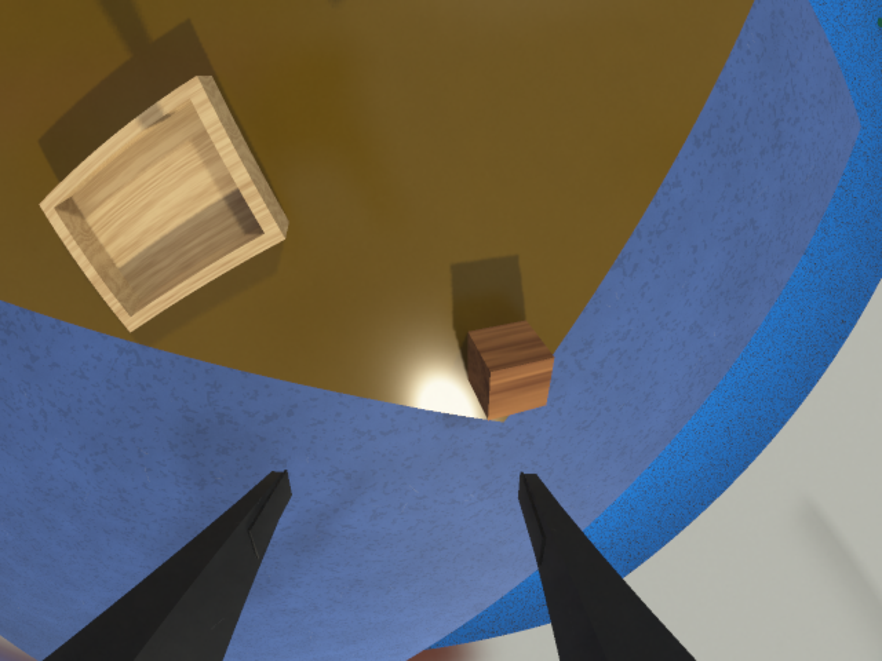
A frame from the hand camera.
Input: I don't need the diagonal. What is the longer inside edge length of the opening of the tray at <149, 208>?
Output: 2.5 inches
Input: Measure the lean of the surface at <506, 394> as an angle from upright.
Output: 90°
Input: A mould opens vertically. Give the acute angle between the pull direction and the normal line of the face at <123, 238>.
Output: 0°
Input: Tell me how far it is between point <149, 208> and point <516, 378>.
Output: 6.2 inches
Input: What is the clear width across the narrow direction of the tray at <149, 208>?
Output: 2.0 inches
